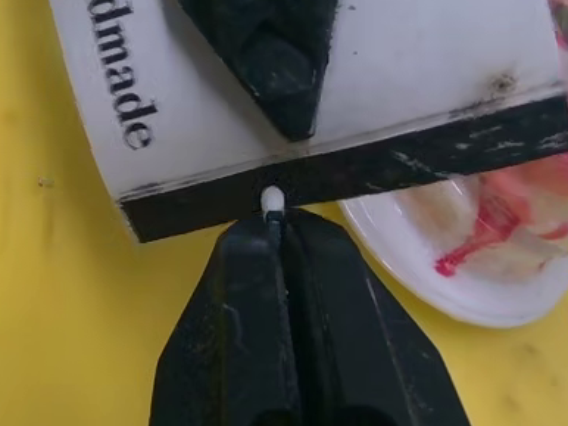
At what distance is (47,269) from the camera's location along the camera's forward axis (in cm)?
14.1

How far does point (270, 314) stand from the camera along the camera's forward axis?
0.234 feet

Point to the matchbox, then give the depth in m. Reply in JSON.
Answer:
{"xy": [405, 11], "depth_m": 0.095}

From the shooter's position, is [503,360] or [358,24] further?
[503,360]

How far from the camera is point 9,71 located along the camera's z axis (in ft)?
0.496

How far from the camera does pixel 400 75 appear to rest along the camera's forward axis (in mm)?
97

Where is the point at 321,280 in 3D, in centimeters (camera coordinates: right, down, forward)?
(0.5, 0.9, 7.8)

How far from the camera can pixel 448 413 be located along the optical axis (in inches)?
2.62

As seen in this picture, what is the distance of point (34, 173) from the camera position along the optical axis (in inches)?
5.76

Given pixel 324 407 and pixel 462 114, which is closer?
pixel 324 407

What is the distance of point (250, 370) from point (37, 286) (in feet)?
0.306

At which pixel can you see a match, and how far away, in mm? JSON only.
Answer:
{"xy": [272, 202], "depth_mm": 105}

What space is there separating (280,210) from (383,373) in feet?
0.143

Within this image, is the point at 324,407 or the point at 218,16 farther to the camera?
the point at 218,16

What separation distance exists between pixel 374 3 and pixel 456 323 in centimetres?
15.0

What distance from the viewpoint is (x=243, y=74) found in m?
0.093

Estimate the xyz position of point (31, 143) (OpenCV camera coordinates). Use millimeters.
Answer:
(-68, -19, 148)

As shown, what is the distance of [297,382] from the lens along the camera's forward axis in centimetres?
7.3

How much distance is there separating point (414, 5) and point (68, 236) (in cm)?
10.2
